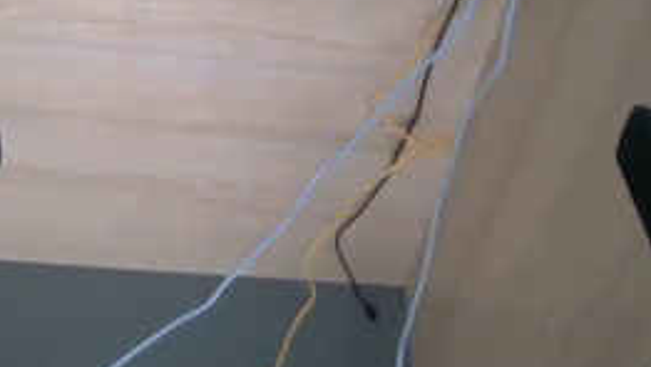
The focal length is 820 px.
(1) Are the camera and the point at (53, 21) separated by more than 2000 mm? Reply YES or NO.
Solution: NO
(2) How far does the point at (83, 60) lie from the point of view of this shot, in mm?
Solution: 1038 mm
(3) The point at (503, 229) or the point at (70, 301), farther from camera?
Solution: the point at (70, 301)
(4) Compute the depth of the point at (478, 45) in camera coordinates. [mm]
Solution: 1010 mm
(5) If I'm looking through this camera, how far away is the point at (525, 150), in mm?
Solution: 907 mm
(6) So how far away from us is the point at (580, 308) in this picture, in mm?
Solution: 762 mm
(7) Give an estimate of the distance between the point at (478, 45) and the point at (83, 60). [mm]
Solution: 494 mm
